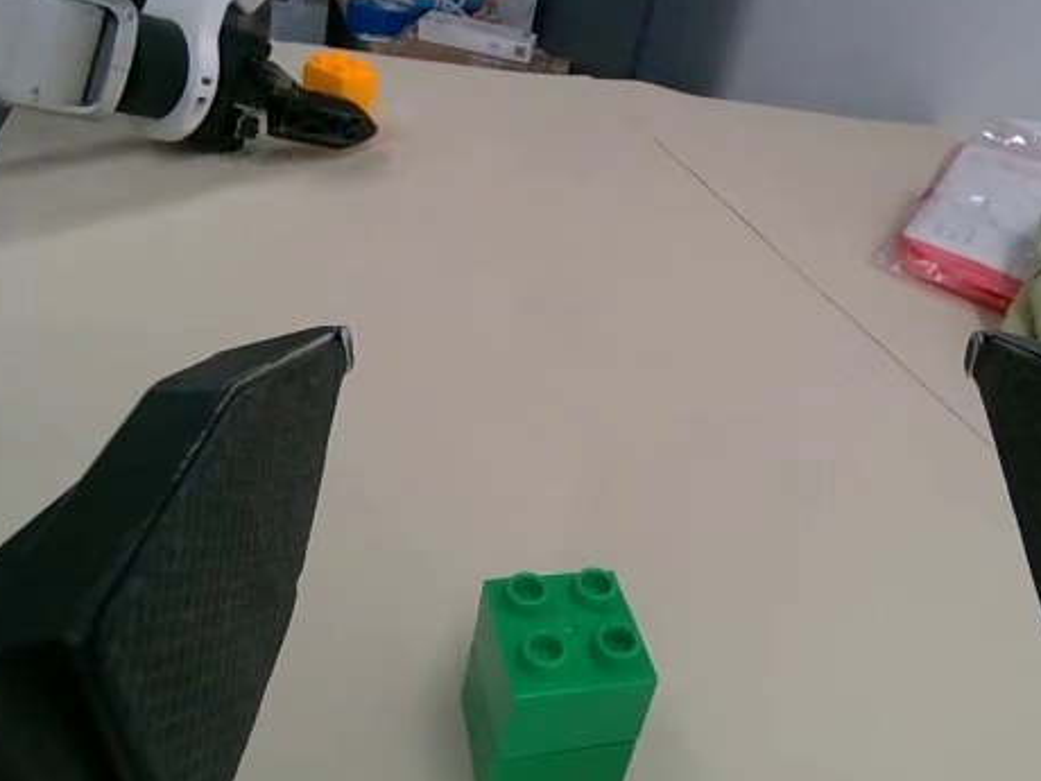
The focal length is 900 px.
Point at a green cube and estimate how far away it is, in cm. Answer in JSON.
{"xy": [557, 684], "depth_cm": 17.9}
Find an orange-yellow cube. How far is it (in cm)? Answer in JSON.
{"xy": [345, 75], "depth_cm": 49.3}
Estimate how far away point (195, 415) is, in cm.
7.1
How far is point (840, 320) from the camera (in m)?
0.455
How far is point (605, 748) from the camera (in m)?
0.190
